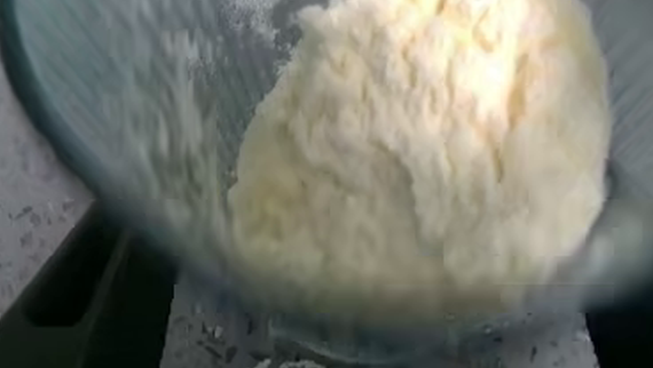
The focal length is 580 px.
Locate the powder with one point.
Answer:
(428, 125)

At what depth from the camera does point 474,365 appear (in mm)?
146

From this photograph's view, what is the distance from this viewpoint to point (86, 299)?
0.09 m

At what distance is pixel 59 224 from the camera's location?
0.16 meters

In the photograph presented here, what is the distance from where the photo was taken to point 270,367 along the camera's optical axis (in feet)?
0.48

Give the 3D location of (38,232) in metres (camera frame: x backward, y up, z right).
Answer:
(-0.161, -0.014, -0.082)

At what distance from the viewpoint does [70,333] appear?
78mm

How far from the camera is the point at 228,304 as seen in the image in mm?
153

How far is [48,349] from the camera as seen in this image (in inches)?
2.97

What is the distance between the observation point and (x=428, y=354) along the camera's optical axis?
147 millimetres

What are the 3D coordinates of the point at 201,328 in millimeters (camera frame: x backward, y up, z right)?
(-150, -38, -33)
